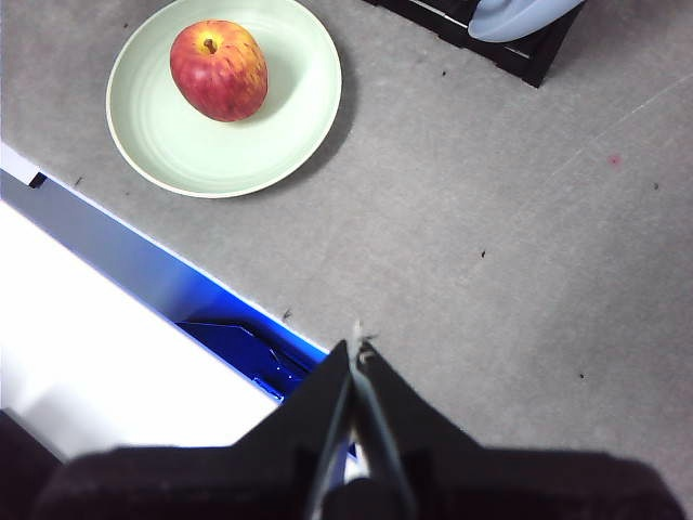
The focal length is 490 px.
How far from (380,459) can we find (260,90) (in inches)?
14.05

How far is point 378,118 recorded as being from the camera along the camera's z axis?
41.9cm

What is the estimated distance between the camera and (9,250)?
1.327ft

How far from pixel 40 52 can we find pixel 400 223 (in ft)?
1.221

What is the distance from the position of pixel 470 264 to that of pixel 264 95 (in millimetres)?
216

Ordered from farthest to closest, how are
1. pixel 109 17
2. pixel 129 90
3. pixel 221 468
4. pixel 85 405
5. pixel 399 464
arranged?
1. pixel 109 17
2. pixel 129 90
3. pixel 85 405
4. pixel 399 464
5. pixel 221 468

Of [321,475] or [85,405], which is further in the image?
[85,405]

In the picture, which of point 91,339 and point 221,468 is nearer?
point 221,468

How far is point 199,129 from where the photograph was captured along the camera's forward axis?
0.421 metres

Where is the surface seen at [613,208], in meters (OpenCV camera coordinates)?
(0.204, -0.039, 0.387)

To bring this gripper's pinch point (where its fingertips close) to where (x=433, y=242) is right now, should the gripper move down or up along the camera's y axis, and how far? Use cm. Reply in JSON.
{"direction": "up", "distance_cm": 3.9}

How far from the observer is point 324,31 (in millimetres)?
415

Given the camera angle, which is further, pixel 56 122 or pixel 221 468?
pixel 56 122

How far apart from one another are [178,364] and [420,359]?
0.185 metres

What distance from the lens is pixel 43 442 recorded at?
1.191 feet

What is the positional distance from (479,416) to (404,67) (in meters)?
0.296

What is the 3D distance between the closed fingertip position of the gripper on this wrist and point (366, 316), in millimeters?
246

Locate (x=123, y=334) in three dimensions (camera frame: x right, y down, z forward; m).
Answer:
(-0.180, 0.059, 0.381)

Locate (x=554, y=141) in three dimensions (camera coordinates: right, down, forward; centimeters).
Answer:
(16.5, -9.7, 40.4)

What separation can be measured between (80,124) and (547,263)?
0.413 m

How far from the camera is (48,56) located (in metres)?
0.452

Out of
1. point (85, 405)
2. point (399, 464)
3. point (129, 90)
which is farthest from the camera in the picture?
point (129, 90)

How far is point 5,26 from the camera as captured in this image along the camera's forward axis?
1.522 feet

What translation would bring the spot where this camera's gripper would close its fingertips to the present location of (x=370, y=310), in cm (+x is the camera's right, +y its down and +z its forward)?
(1.2, 1.5, 24.6)

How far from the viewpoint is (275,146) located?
41.4 centimetres

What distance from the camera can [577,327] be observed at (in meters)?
0.367

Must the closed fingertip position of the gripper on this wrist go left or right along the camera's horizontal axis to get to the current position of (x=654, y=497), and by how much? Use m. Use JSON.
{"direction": "right", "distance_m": 0.033}
